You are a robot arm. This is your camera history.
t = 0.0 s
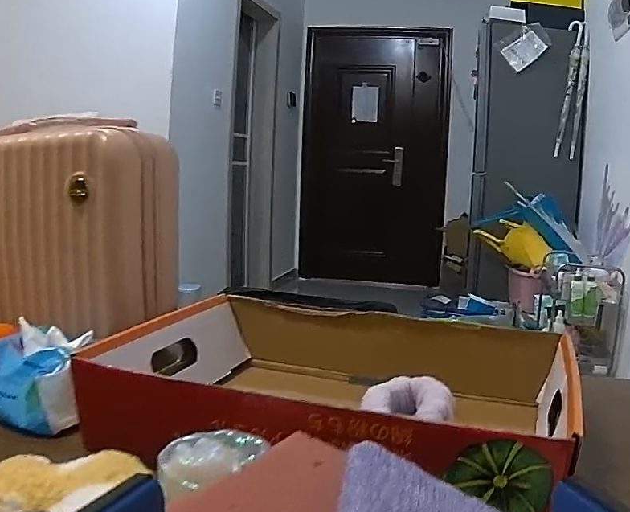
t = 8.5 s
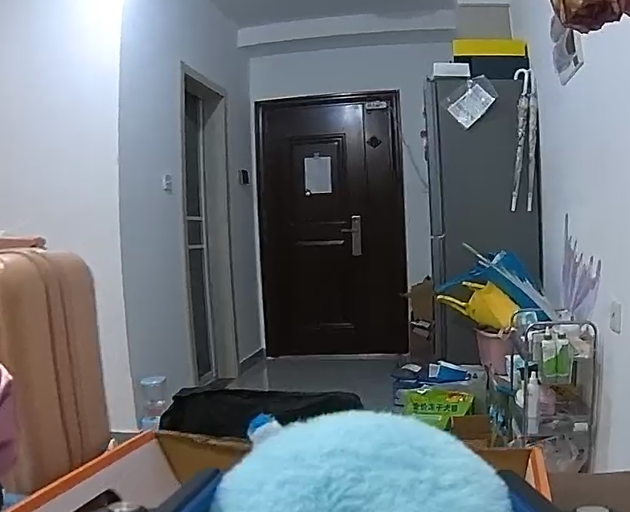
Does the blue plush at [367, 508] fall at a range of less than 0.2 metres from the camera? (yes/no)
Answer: yes
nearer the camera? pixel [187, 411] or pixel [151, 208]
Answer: pixel [187, 411]
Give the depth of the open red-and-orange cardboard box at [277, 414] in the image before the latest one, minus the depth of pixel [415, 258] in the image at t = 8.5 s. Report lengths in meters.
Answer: -4.28 metres
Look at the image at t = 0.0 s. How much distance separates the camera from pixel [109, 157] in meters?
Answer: roughly 0.54 metres
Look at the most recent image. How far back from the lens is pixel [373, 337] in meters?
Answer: roughly 4.71 metres
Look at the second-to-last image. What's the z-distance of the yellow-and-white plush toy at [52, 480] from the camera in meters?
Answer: roughly 0.25 metres
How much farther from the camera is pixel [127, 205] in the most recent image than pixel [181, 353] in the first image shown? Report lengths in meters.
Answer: 2.31 metres
